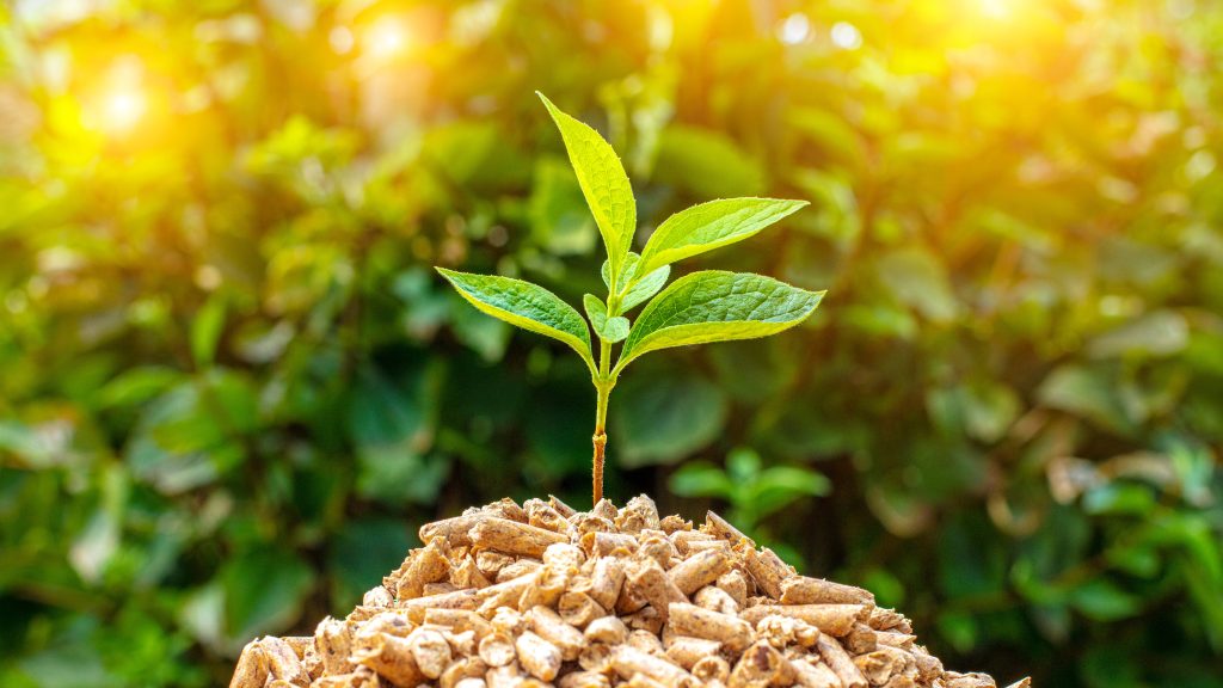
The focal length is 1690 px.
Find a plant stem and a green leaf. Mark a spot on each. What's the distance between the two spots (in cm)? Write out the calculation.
Plant stem: pixel (603, 406), depth ≈ 29.9 cm
Green leaf: pixel (717, 312), depth ≈ 29.1 cm
Difference in the image plane ≈ 2.6 cm
Depth difference = 29.9 - 29.1 = 0.8 cm
Total distance = √(difference in the image plane² + depth difference²) = √(2.6² + 0.8²) = 2.7 cm
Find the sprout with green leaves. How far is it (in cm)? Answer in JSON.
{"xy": [647, 277], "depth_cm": 30.4}
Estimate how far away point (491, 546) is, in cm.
29.9
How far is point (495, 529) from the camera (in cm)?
29.7
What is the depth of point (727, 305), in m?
0.291
